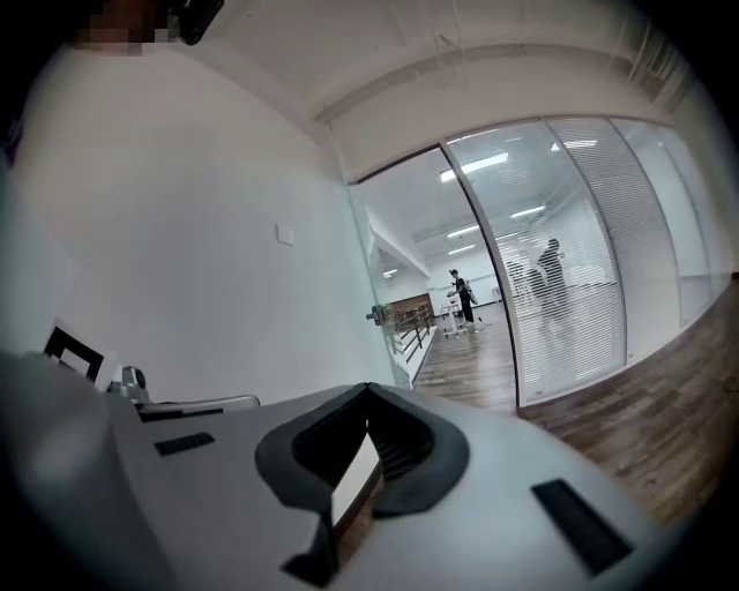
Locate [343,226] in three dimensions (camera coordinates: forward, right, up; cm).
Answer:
(124.9, -19.1, 52.6)

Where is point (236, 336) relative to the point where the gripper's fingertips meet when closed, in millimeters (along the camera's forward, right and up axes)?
(346, -397, -67)

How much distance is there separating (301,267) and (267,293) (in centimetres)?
23.4

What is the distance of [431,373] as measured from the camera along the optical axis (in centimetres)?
216.6

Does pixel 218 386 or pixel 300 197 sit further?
pixel 300 197

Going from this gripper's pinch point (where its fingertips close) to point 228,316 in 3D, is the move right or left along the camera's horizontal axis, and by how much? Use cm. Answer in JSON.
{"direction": "left", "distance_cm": 41.9}

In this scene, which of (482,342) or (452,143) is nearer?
(452,143)

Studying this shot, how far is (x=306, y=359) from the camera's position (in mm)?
664

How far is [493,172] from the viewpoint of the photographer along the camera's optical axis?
1.048 m

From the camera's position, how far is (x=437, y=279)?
4966 millimetres

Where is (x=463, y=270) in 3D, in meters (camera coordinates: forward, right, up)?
(4.966, 2.900, 0.814)

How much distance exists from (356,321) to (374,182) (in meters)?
2.917

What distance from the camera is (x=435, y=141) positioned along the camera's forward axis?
1208mm

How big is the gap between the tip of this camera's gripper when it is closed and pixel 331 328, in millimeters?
782

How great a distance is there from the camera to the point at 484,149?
1.057 metres

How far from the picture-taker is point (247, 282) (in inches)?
20.70

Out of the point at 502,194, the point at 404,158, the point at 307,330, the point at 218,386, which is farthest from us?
the point at 404,158

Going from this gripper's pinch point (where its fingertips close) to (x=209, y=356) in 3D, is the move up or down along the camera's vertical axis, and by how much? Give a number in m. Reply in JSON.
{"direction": "down", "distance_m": 0.109}

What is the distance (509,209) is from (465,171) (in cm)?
46.6

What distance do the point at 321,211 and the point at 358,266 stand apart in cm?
47.0

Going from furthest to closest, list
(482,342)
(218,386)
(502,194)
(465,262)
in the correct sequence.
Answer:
(465,262)
(482,342)
(502,194)
(218,386)

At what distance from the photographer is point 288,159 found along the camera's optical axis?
2.693ft

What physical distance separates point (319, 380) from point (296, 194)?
94.9 centimetres

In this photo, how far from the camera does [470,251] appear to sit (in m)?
4.860

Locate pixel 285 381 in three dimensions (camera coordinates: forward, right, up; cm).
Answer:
(55.5, -29.6, -30.0)

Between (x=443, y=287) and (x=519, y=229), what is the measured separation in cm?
410.4

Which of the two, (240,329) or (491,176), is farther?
(491,176)
